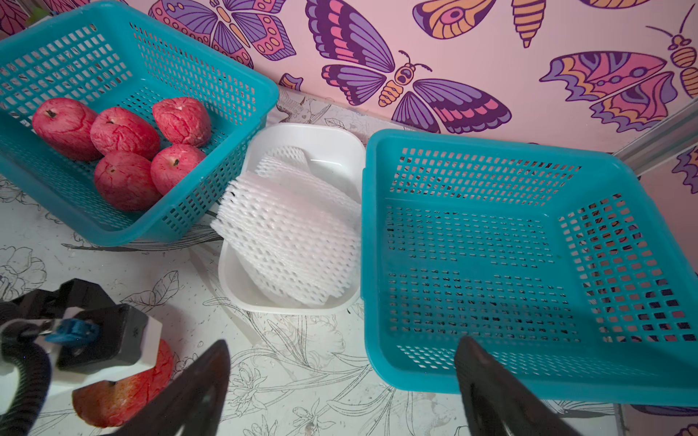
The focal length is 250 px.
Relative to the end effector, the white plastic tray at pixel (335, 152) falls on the left.
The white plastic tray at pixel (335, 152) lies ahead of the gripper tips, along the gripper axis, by 323 millimeters.
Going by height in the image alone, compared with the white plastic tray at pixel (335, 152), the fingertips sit lower.
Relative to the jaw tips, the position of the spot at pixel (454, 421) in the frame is lower.
